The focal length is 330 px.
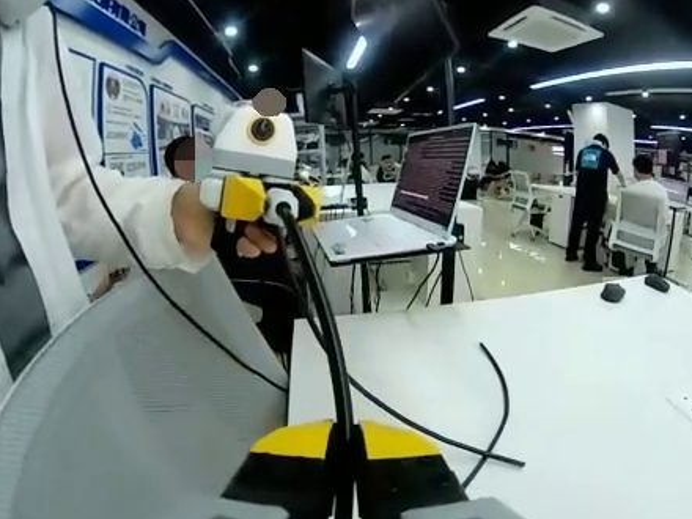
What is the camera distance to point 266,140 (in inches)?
10.87

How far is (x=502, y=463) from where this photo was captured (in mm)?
293

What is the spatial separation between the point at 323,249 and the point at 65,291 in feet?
1.675

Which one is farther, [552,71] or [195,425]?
[552,71]

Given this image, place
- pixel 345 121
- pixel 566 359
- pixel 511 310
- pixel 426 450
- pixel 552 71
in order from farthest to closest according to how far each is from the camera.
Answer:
pixel 552 71
pixel 345 121
pixel 511 310
pixel 566 359
pixel 426 450

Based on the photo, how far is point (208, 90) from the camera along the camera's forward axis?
11.184 ft

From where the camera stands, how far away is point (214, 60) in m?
3.255

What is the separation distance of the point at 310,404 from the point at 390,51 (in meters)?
0.792

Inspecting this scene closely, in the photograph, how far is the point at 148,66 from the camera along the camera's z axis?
2018mm

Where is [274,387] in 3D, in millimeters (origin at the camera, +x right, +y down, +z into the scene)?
(-103, 183, 444)

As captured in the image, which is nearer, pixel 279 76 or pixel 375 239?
pixel 375 239

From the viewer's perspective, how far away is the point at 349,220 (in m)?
0.898

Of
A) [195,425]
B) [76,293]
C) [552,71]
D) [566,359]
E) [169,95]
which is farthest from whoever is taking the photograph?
[552,71]

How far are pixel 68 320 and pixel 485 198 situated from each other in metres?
5.742

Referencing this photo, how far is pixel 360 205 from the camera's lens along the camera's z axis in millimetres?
1609

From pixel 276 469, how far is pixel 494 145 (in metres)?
5.855

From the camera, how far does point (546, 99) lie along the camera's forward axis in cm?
461.8

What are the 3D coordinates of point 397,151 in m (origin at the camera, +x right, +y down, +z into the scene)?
(0.747, -1.595, 4.684)

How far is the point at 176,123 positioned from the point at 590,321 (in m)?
3.278

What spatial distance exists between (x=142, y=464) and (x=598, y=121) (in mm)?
6700

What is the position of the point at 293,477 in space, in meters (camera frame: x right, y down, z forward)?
(-0.013, 0.054, 0.069)

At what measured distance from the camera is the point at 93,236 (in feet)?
1.007

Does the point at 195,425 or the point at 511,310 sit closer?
the point at 195,425
